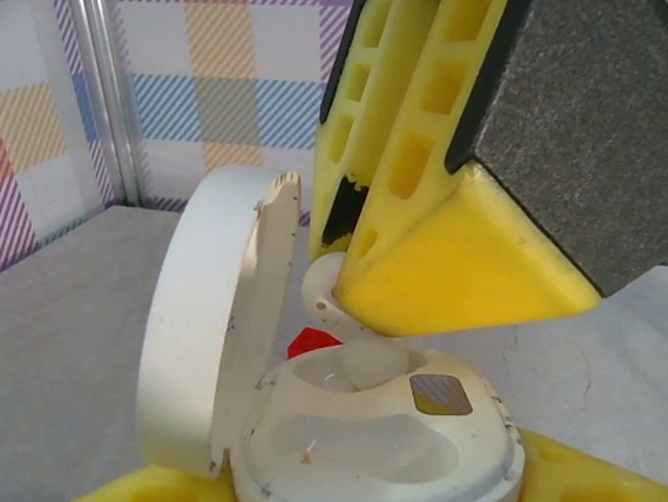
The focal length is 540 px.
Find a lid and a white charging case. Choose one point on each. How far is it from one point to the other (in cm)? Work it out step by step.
Lid: at (216, 304), depth ≈ 5.2 cm
White charging case: at (385, 486), depth ≈ 5.9 cm
Offset in the image plane ≈ 2.6 cm
Depth offset = 5.9 - 5.2 = 0.7 cm
Total distance = sqrt(offset in the image plane^2 + depth offset^2) = sqrt(2.6^2 + 0.7^2) = 2.7 cm
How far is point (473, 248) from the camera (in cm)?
7.5
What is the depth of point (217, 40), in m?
0.678
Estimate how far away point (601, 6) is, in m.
0.065
